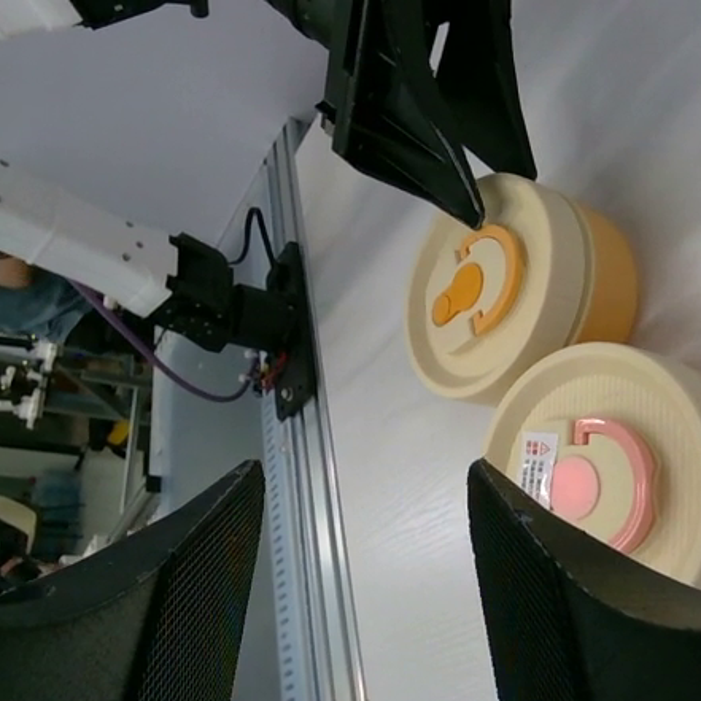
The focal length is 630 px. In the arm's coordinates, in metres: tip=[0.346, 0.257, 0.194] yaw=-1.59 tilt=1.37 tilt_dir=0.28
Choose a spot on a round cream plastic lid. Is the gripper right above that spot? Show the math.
Round cream plastic lid: pixel (496, 293)
Spot straight below the gripper: (642, 510)
Gap right in the picture ~ -0.059 m
Gap up in the picture ~ 0.108 m
Picture right, in the arm's axes = (cos(yaw), sin(yaw)) = (cos(-1.59), sin(-1.59)) = (-0.019, -1.000)
Picture up, in the arm's axes = (-sin(yaw), cos(yaw)) = (1.000, -0.019)
Move = gap right * picture right + gap up * picture up = -0.059 * (-0.019, -1.000) + 0.108 * (1.000, -0.019) = (0.109, 0.057) m
Target = tip + move = (0.346, 0.257) + (0.109, 0.057) = (0.455, 0.314) m
Length of the move = sqrt(0.109**2 + 0.057**2) = 0.123 m
Lined up (within 0.02 m)? 0.123 >= 0.02, so no
